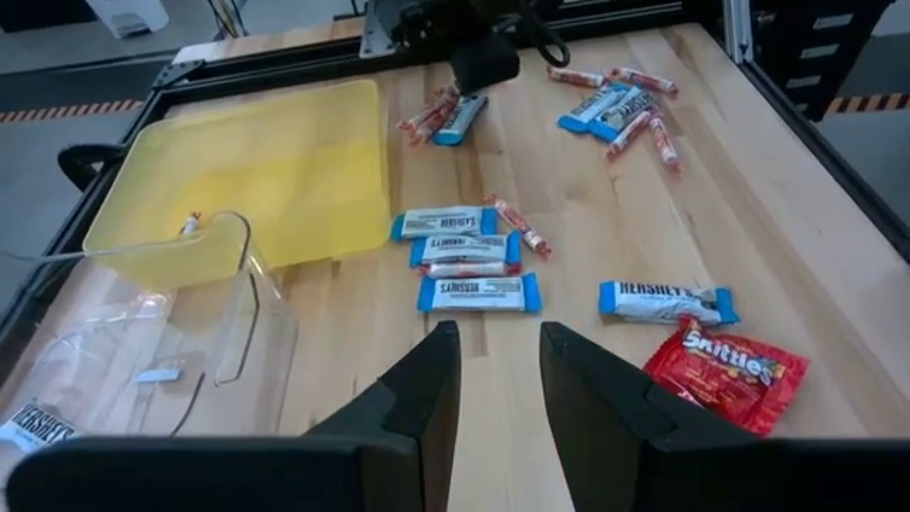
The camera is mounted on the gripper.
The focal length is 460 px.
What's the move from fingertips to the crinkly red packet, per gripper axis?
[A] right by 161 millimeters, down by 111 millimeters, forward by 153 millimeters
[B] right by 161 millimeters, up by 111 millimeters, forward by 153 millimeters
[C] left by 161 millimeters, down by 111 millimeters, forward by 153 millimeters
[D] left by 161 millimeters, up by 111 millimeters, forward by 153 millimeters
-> [A] right by 161 millimeters, down by 111 millimeters, forward by 153 millimeters
